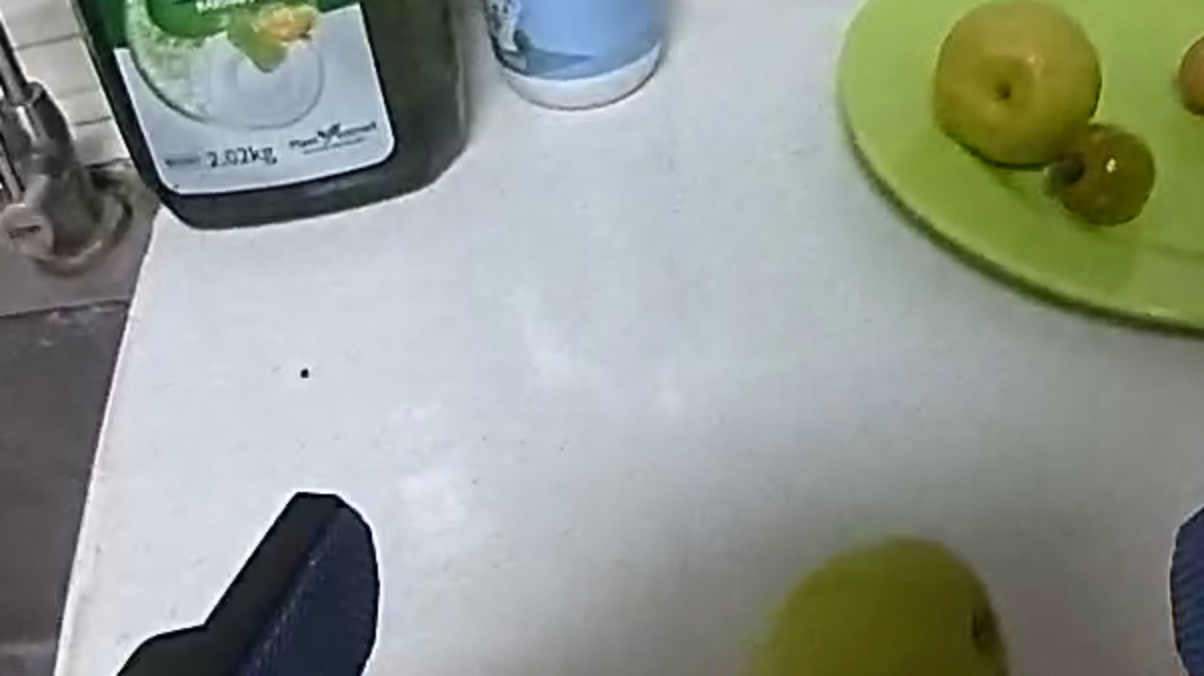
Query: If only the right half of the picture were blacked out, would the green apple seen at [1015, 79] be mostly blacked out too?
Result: yes
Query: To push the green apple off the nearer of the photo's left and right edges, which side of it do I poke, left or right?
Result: left
